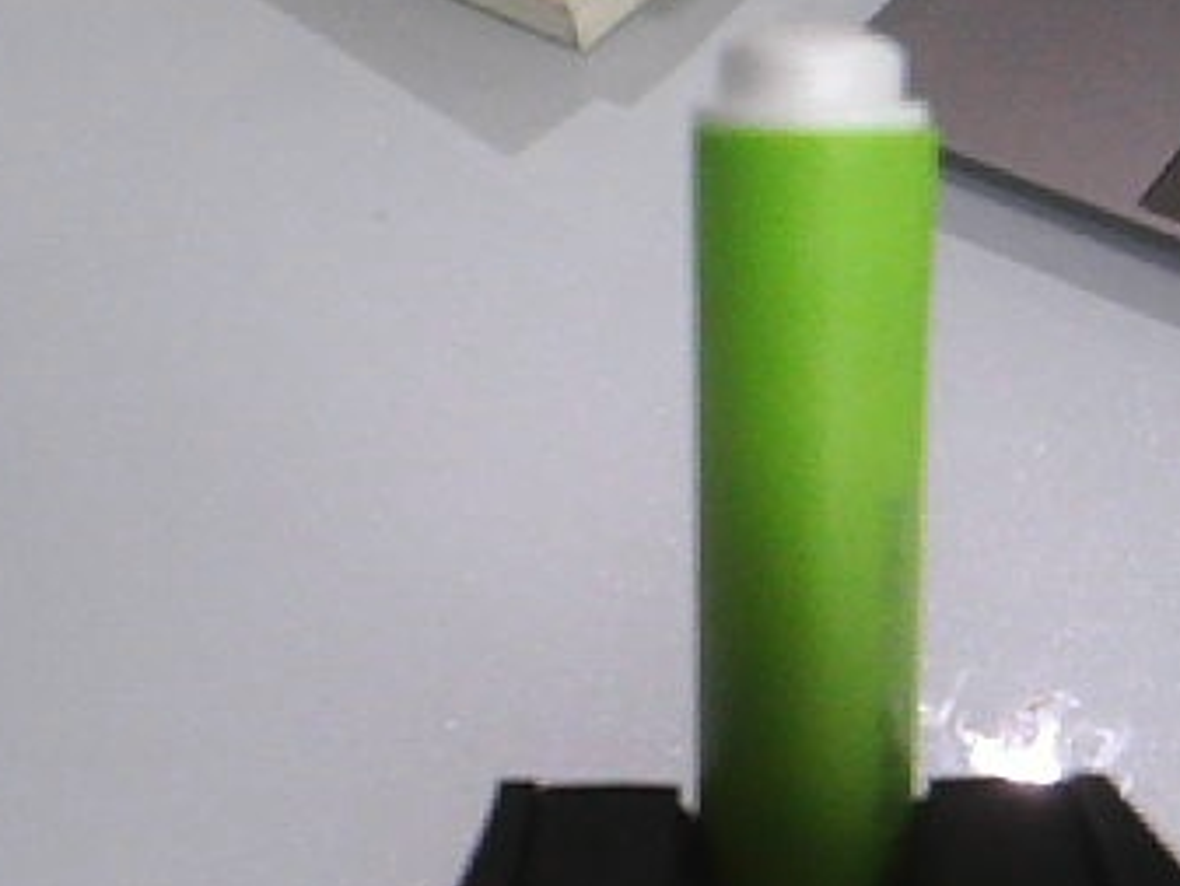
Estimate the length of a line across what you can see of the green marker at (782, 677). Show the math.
Actual size ≈ 1.3 cm
Edges: (702, 677), (915, 677)
Size in pixels = 915 - 702 = 213 px
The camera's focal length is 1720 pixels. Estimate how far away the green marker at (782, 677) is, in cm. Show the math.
Depth = focal length · actual size / size in pixels = 1720 · 1.3 / 213 = 10.5 cm
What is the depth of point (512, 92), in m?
0.417
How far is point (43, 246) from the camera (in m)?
0.389
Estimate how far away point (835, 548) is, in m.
0.102
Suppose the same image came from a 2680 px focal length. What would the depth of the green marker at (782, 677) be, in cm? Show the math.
Depth = focal length · actual size / size in pixels = 2680 · 1.3 / 213 = 16.4 cm
